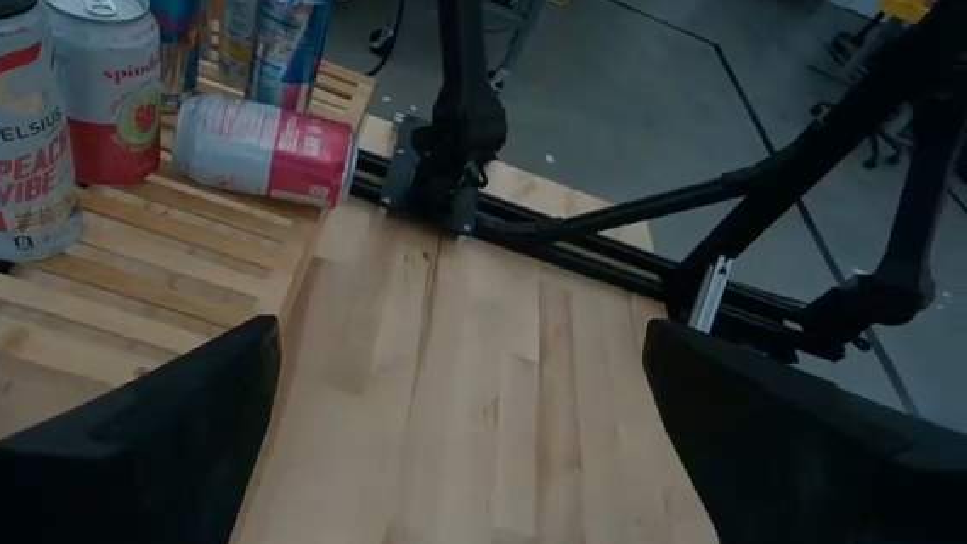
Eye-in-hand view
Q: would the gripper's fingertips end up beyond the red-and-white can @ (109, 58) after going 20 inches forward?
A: yes
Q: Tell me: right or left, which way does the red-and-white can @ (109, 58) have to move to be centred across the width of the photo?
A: right
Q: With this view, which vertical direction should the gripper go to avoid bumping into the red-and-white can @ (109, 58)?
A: down
